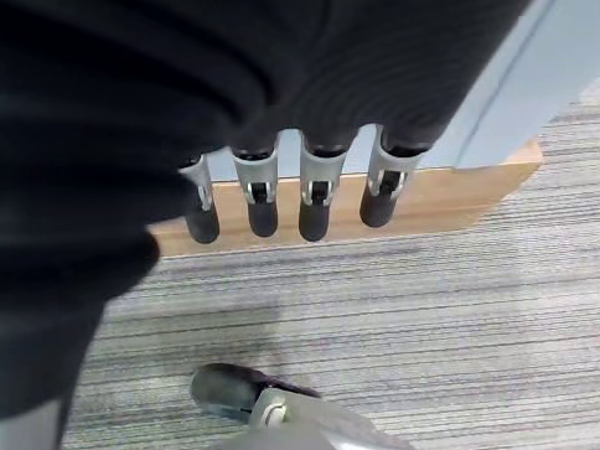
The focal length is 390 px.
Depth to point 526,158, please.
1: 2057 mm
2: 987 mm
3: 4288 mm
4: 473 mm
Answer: 4
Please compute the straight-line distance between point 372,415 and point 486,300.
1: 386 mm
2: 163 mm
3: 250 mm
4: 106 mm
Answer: 3
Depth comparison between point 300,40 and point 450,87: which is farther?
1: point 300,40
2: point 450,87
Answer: 2
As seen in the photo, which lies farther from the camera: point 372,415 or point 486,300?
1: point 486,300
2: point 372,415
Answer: 1
